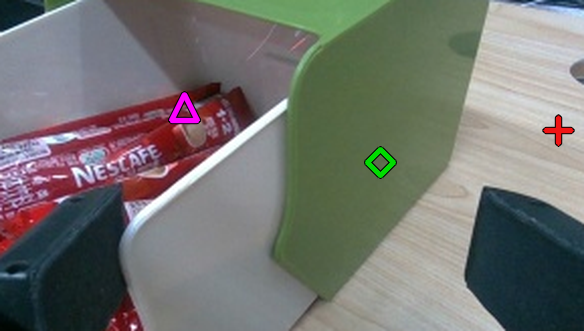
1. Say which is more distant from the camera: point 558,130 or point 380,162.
Point 558,130
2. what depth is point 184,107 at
About 21.9 cm
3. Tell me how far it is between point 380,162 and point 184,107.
About 10.2 cm
